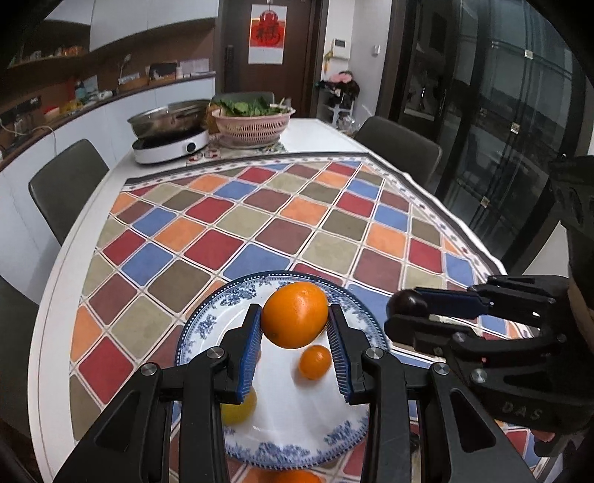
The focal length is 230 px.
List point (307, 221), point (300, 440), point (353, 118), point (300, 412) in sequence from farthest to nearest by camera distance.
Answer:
point (353, 118), point (307, 221), point (300, 412), point (300, 440)

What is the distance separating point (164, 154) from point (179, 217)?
0.279 m

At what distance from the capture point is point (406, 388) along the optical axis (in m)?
0.057

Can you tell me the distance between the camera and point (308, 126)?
86.0cm

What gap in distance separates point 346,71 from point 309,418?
2404 millimetres

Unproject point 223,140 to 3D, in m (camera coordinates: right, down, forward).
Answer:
(-0.214, -0.338, 0.604)

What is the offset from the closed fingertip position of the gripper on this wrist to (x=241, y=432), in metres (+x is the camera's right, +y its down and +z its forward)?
(-0.046, 0.123, 0.020)

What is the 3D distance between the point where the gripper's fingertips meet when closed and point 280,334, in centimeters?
3.3

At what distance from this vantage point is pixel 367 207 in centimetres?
42.5

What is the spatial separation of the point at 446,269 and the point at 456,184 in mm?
1229

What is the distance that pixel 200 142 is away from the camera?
555 millimetres

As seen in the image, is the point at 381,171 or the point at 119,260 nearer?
the point at 119,260

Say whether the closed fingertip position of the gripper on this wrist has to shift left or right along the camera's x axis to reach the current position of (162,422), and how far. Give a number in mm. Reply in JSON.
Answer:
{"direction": "left", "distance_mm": 43}

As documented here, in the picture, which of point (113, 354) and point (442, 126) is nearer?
point (113, 354)

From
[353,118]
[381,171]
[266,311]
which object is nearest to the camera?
[266,311]

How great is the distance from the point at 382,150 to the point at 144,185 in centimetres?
73.3

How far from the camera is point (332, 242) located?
1.134 feet

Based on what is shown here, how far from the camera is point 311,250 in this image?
12.94 inches

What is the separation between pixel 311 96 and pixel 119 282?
88.37 inches

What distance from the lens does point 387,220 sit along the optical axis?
0.402 metres

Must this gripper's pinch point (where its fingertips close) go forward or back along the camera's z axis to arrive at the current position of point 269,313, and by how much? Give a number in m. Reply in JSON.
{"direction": "back", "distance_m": 0.028}

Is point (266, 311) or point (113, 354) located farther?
point (113, 354)

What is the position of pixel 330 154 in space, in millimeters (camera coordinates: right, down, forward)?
(106, -290, 625)

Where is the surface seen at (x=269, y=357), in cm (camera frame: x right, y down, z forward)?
(-2.5, 10.5, 21.2)

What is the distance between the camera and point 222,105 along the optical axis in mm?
596

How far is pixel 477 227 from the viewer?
106.1 cm

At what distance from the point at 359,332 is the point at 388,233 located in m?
0.319
